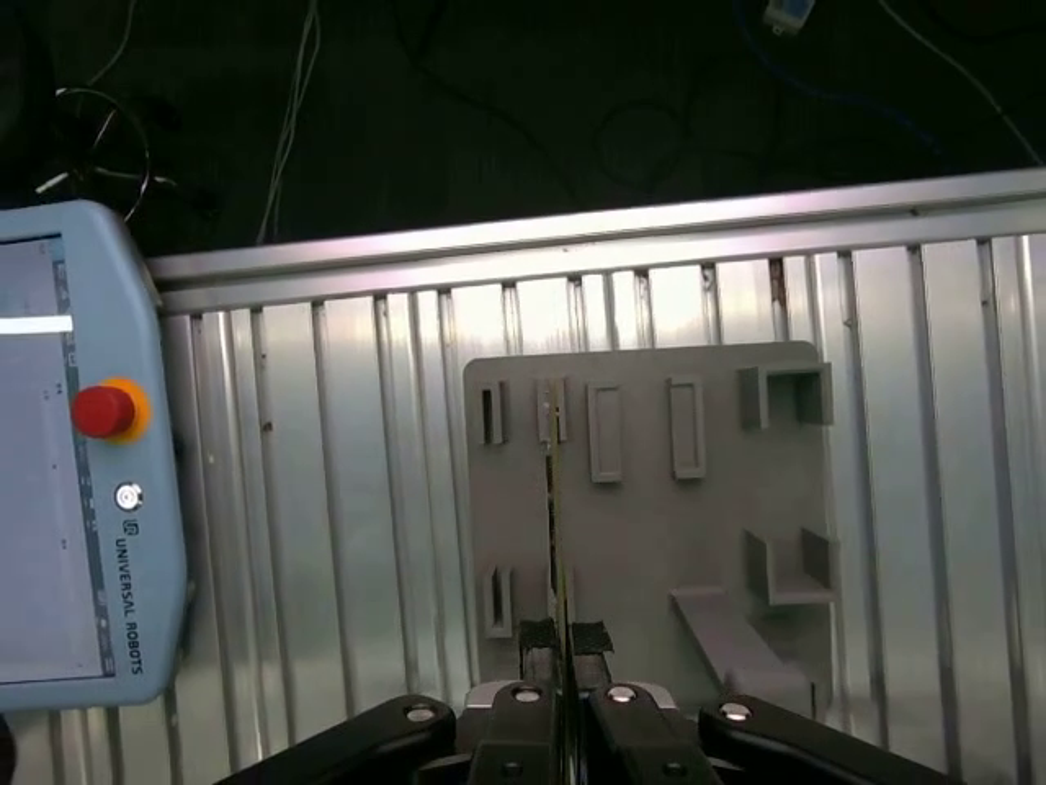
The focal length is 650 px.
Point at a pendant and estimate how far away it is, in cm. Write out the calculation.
Position in the image: (67, 491)
Endpoints: (93, 203), (93, 705)
Apparent size = 705 − 203 = 502 px
True size ≈ 29.1 cm
Distance from the camera = focal length × true size / apparent size = 650 × 29.1 / 502 = 37.7 cm
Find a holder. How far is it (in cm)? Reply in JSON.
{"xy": [654, 524], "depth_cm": 37.9}
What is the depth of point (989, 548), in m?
0.373
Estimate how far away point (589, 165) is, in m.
1.213
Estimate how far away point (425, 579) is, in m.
0.399
